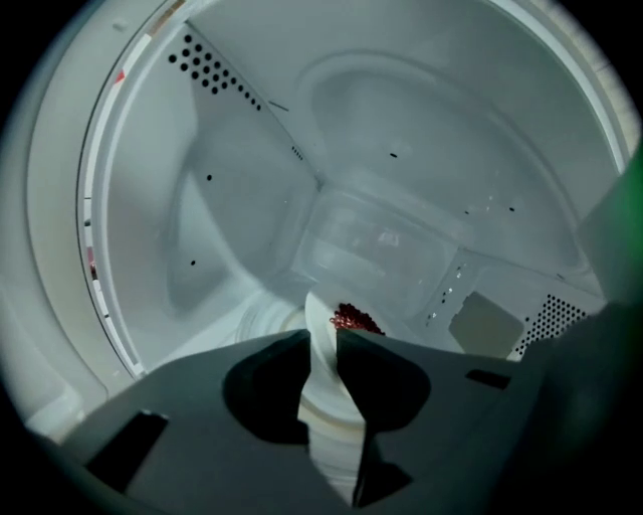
The distance from the camera to pixel (x=393, y=308) is 0.242 metres.
The distance from the camera to pixel (x=305, y=243) is 0.236 metres.
Pixel (x=441, y=298) has a depth from the camera of 0.203 metres.
The Euclidean distance from pixel (x=441, y=298) to pixel (x=393, y=308) measures 0.082 metres.
